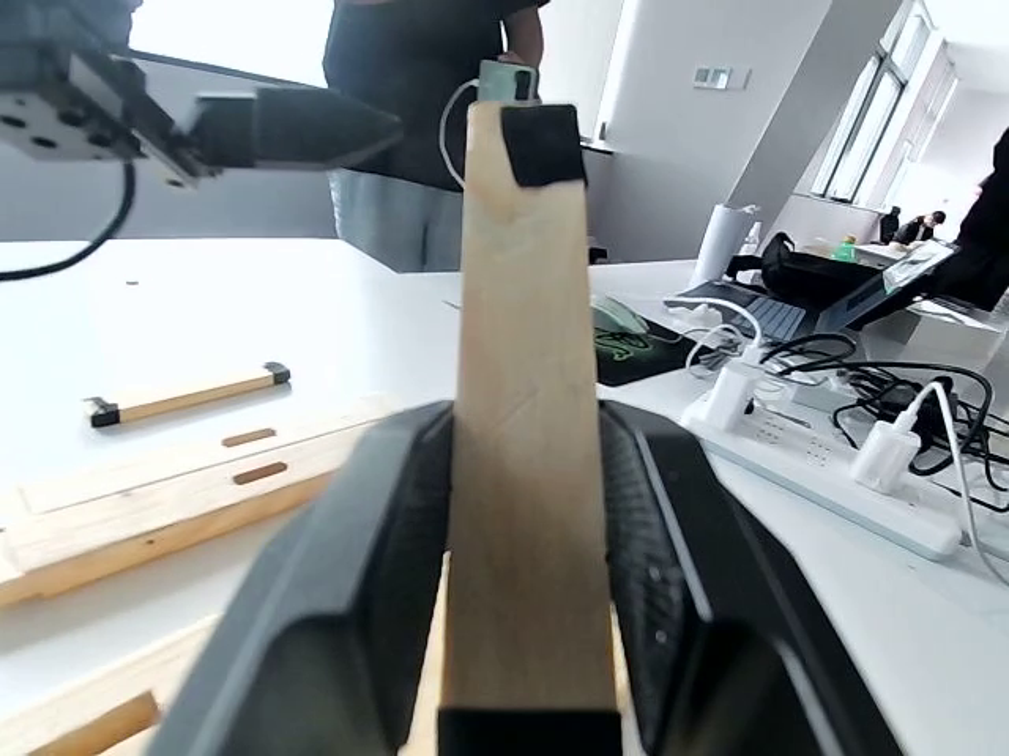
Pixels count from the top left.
A grasp on the wooden slat at (527, 626) requires a jaw opening of about 2.7 cm.
Tip to tip, the wooden slat at (527, 626) measures about 10.2 cm.
The z-distance from the camera to the wooden slat at (527, 626) is 7.8 cm.
